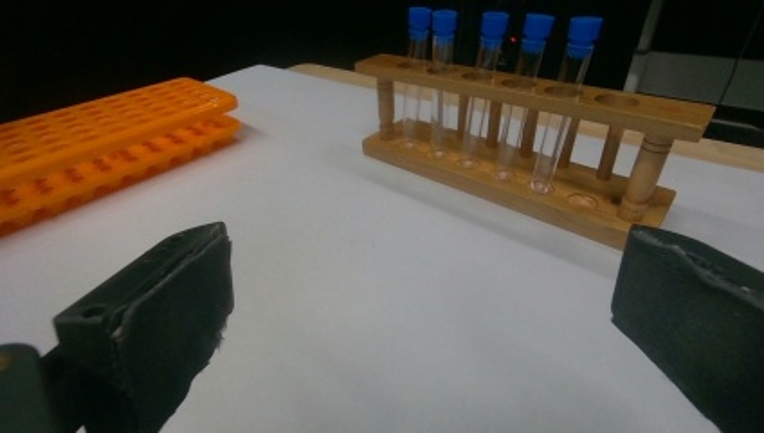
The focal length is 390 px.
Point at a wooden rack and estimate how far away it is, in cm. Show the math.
Location: (597, 202)
Edge pixels: (515, 208), (535, 81)
Apparent size = √((535 − 515)² + (208 − 81)²) = 129 px
Real size ≈ 8.7 cm
Depth = focal length × real size / apparent size = 390 × 8.7 / 129 = 26.3 cm
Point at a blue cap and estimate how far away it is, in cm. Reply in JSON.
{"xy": [442, 22], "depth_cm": 26.1}
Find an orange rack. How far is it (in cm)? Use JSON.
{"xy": [89, 148], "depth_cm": 31.6}
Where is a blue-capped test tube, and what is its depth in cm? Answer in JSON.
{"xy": [584, 24], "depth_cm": 21.8}
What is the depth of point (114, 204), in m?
0.333
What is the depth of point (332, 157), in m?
0.375
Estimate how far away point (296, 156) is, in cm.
38.3
